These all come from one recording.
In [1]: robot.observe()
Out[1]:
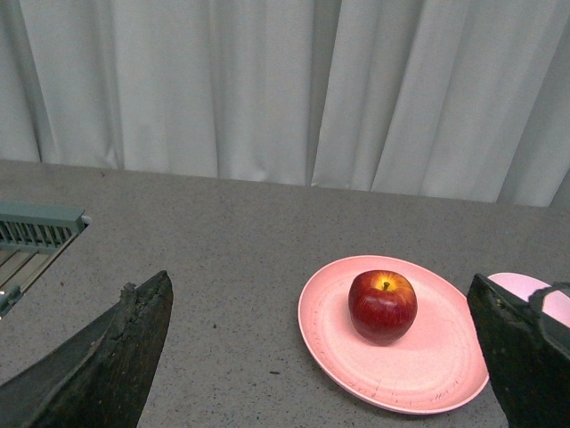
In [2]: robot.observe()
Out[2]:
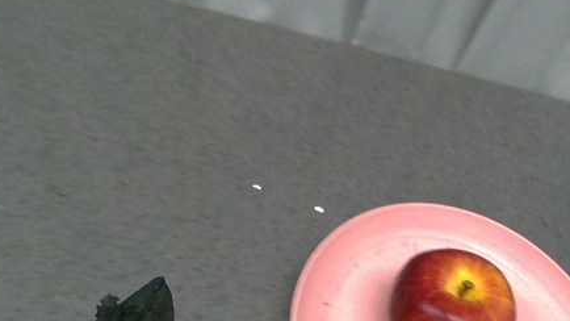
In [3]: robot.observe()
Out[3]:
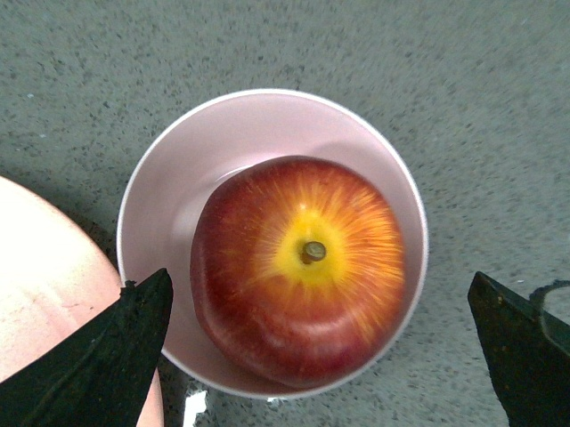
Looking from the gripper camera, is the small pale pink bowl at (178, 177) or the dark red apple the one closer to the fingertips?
dark red apple

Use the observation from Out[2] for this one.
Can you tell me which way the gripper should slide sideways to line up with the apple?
right

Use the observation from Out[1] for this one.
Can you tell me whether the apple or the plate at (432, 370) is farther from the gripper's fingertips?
plate

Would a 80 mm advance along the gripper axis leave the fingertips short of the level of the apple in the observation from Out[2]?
yes

